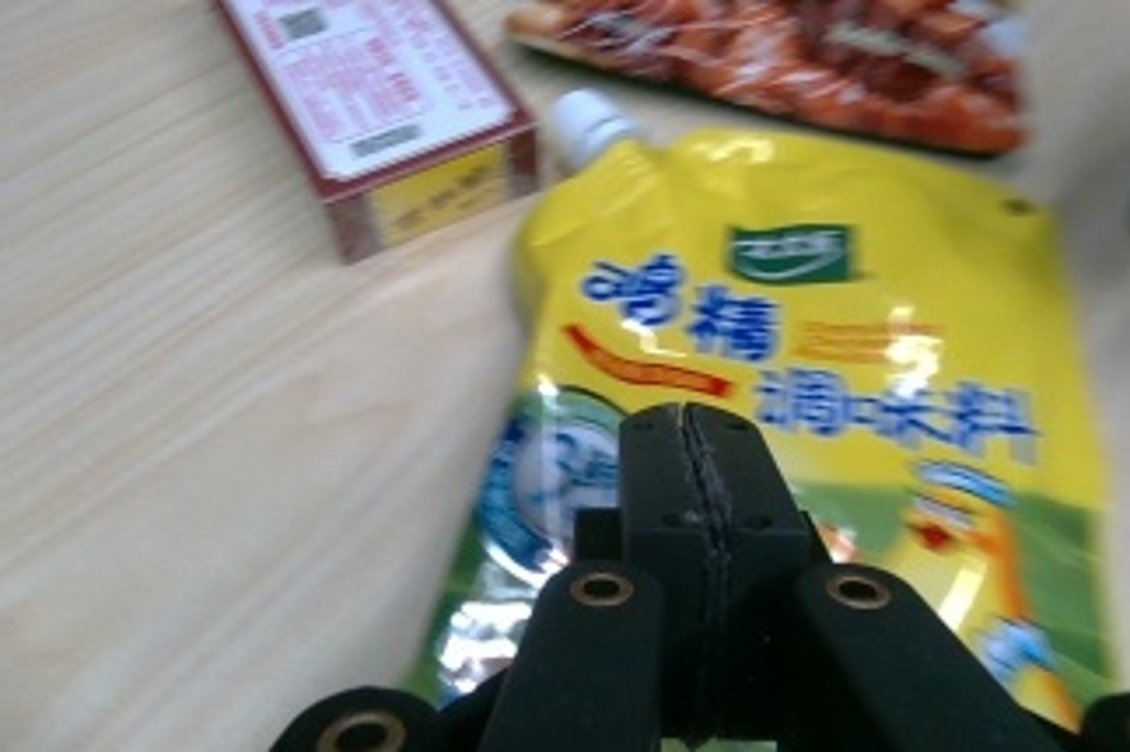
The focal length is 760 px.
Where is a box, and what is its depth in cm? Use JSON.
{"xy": [407, 120], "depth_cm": 19.4}
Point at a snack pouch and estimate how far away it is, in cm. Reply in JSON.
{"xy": [802, 281], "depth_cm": 18.7}
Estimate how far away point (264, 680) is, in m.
0.15
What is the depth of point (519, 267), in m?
0.20
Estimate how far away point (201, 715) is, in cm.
14.7
